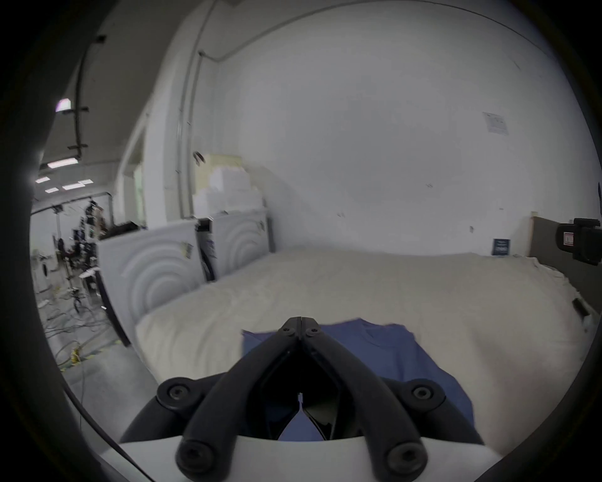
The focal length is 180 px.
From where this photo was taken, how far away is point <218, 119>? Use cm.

164.9 cm

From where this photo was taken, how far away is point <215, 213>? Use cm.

101.2 cm

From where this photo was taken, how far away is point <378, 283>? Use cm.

71.3 cm

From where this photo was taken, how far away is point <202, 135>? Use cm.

159.1 cm

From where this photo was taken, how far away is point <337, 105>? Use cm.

107.9 cm

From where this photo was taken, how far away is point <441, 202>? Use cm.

92.9 cm

